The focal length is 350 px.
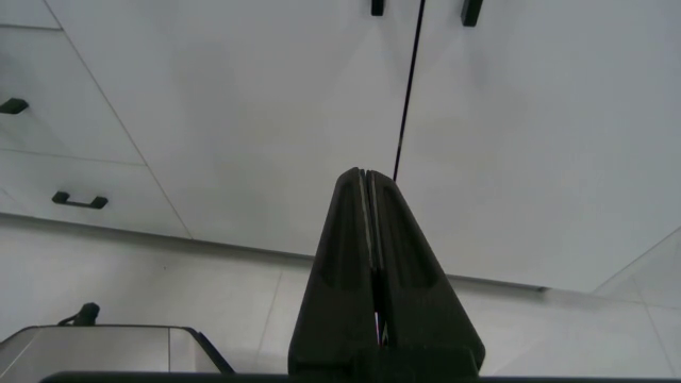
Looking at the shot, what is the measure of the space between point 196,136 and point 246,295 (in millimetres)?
410

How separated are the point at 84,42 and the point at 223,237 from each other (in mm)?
437

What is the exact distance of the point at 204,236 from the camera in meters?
0.75

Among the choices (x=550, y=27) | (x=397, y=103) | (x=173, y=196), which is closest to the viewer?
(x=550, y=27)

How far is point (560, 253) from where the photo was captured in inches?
22.46

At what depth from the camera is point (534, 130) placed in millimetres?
403

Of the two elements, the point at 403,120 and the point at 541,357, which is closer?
the point at 403,120

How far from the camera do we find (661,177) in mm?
417

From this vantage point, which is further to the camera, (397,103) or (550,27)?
(397,103)

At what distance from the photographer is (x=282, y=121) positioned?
463 millimetres

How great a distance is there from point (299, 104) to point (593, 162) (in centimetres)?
36.4

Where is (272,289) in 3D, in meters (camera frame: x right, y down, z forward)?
(-0.146, 0.226, 0.782)

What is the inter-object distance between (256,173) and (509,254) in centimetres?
46.4

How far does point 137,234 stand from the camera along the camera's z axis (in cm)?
86.7

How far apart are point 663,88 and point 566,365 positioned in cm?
55.6

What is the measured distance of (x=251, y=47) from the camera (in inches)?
15.04

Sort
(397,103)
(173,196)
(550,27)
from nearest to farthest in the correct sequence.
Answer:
(550,27)
(397,103)
(173,196)

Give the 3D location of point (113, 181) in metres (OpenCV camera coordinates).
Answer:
(-0.407, -0.014, 0.629)

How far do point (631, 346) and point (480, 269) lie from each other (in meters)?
0.34

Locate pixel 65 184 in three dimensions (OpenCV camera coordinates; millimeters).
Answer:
(-520, -9, 661)

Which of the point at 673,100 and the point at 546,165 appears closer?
the point at 673,100

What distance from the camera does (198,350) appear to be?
18.67 inches

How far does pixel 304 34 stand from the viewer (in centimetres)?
36.4
